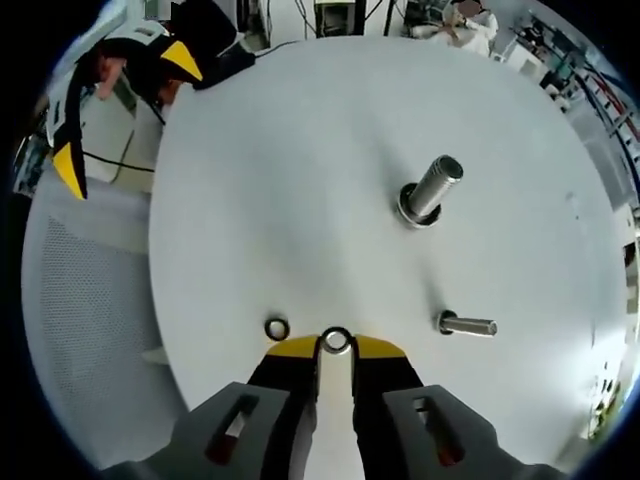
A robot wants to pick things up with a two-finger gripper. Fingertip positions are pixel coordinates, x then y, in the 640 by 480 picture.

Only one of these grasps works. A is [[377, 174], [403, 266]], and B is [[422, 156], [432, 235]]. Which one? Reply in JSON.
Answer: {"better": "B", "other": "misses"}

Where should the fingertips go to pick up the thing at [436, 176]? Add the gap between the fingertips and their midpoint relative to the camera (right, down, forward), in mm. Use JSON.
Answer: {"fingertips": [[385, 183], [467, 197]], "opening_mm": 63, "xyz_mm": [68, -36, 125]}

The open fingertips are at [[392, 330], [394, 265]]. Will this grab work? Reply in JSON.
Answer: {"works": false, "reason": "misses"}

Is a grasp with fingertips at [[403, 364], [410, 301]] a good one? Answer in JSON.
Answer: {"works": false, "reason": "misses"}

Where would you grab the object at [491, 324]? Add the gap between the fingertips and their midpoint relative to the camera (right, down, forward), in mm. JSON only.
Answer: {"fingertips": [[461, 353], [466, 295]], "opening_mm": 38, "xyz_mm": [88, 51, 109]}

